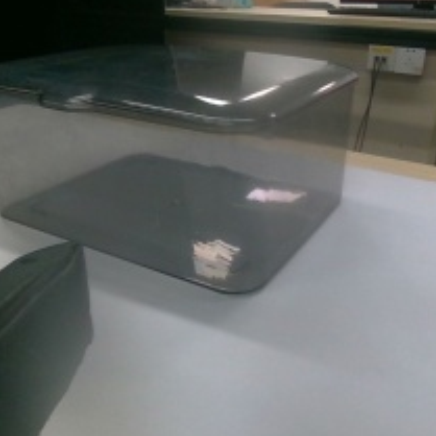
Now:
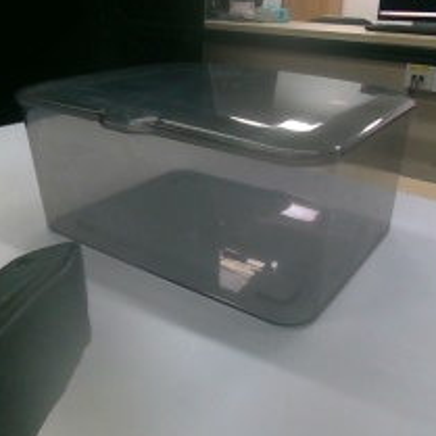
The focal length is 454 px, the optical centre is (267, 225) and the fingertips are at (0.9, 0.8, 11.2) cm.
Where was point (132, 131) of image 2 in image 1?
[71, 109]
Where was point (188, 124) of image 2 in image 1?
[126, 99]
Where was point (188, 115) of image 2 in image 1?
[127, 91]
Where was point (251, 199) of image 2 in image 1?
[193, 172]
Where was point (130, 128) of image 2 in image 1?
[68, 106]
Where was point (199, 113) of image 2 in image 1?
[138, 89]
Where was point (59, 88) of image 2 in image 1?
[0, 72]
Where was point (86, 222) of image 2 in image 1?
[38, 207]
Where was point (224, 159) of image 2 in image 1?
[163, 134]
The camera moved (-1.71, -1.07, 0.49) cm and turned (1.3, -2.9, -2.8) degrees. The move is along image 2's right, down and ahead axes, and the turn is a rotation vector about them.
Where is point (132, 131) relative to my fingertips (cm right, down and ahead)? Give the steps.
In image 1: (71, 109)
Lens distortion: small
Corrected for the turn = (71, 109) rotated by (-1.3, 2.9, 2.8) degrees = (104, 113)
Shift in x = 104 - 132 = -28 px
Pixels from centre = 104 - 267 = -163 px
Depth = (focal length · move right - pixels from centre · move ahead) / shift = (454 · (-1.71) - (-163) · 0.49) / (-28) = (-776.34 - (-79.87)) / (-28) = -696.47 / (-28) = 24.9 cm
Right of the camera = (x - centre x) · depth / focal length = (132 - 267) · 24.9 / 454 = -7.4 cm
Down from the camera = (y - centre y) · depth / focal length = (131 - 225) · 24.9 / 454 = -5.2 cm
Offset = (right, down, depth) - fingertips = (-7.4, -5.2, 24.9) - (0.9, 0.8, 11.2) = (-8.3, -6.0, 13.7) cm
Is that point where the fingertips would close? no
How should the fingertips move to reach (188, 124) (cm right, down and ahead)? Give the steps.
In image 1: (126, 99)
Lens distortion: small
Corrected for the turn = (126, 99) rotated by (-1.3, 2.9, 2.8) degrees = (158, 106)
Shift in x = 158 - 188 = -30 px
Pixels from centre = 158 - 267 = -109 px
Depth = (focal length · move right - pixels from centre · move ahead) / shift = (454 · (-1.71) - (-109) · 0.49) / (-30) = (-776.34 - (-53.41)) / (-30) = -722.93 / (-30) = 24.1 cm
Right of the camera = (x - centre x) · depth / focal length = (188 - 267) · 24.1 / 454 = -4.2 cm
Down from the camera = (y - centre y) · depth / focal length = (124 - 225) · 24.1 / 454 = -5.4 cm
Offset = (right, down, depth) - fingertips = (-4.2, -5.4, 24.1) - (0.9, 0.8, 11.2) = (-5.1, -6.2, 12.9) cm
Is that point where the fingertips would close? no
